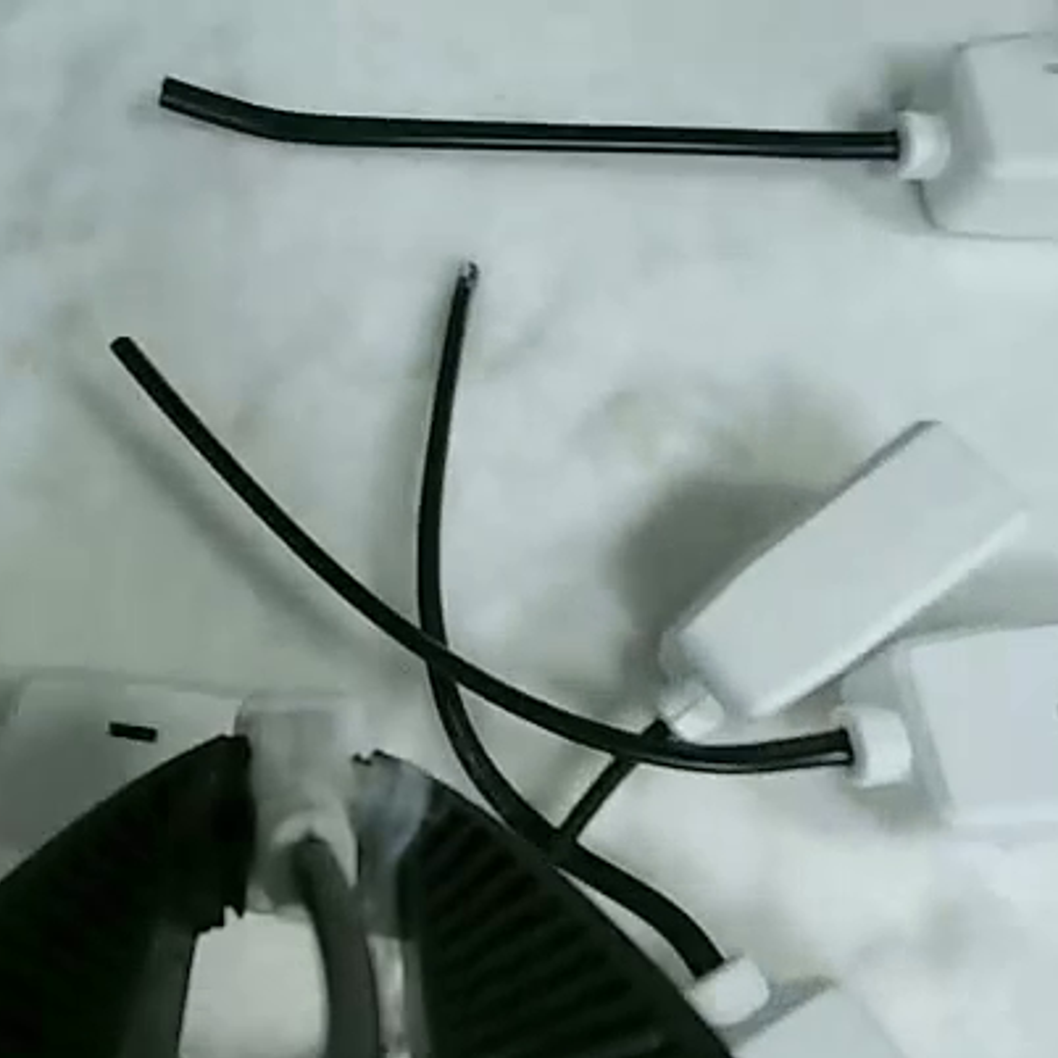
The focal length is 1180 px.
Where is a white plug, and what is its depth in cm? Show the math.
Location: (925, 511)
Endpoints: (667, 718), (985, 463)
Span in pixels = sqrt((985 - 667)^2 + (718 - 463)^2) = 408 px
True span ≈ 5.6 cm
Depth = focal length * true span / span in pixels = 1180 * 5.6 / 408 = 16.2 cm
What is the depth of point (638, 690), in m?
0.188
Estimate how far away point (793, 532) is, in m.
0.166
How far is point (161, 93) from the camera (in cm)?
20.5
